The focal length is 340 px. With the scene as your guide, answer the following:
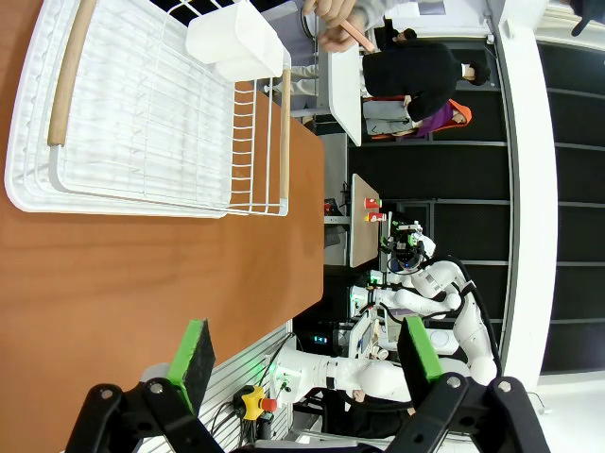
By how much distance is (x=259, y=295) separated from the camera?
783 mm

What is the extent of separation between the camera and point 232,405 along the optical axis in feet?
2.716

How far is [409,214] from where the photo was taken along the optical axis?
15.621ft

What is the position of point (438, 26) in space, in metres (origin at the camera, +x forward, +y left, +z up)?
(4.161, -2.020, 3.040)

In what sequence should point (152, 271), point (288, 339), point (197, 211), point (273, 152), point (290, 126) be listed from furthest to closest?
point (288, 339)
point (290, 126)
point (273, 152)
point (197, 211)
point (152, 271)

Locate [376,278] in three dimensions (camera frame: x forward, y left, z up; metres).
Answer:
(2.830, -0.633, -0.396)

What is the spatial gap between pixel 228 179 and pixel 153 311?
298 millimetres

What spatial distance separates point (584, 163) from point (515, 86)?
1.481 meters

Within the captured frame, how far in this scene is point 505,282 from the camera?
428.4 cm

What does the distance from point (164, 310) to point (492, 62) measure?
5.293 m

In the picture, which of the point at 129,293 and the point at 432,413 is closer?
the point at 432,413

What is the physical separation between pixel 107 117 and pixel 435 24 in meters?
5.307

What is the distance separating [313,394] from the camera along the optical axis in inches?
97.36

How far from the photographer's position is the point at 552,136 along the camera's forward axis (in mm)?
3644

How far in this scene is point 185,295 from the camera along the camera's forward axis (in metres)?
0.532

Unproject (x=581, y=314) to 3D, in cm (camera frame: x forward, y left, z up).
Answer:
(369.4, -408.5, -120.9)

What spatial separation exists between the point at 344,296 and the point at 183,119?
1.759 m

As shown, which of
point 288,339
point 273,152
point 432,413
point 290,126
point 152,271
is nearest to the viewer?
point 432,413

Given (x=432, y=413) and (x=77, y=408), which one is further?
(x=77, y=408)

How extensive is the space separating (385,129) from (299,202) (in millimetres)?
2679

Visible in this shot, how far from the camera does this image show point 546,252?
12.560 feet

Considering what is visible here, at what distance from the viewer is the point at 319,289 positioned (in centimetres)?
122.4

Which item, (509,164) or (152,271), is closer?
(152,271)
